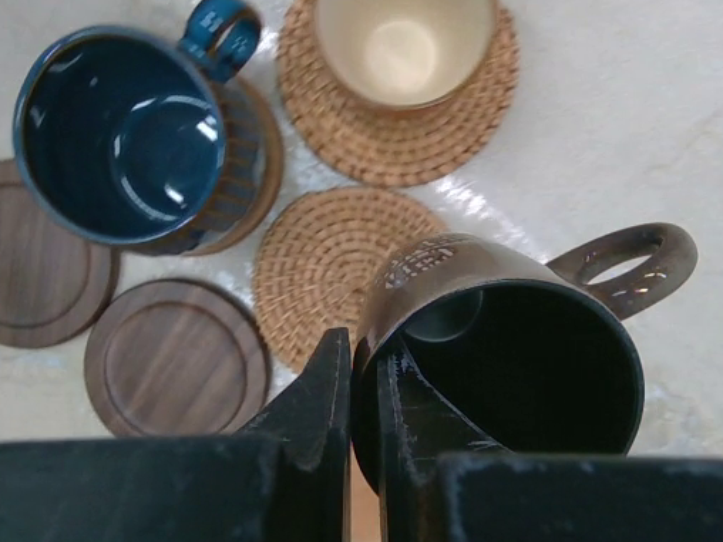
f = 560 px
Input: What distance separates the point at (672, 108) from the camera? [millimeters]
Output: Approximately 250 mm.
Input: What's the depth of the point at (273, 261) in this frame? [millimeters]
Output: Approximately 260 mm.
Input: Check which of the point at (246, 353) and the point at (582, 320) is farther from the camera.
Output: The point at (246, 353).
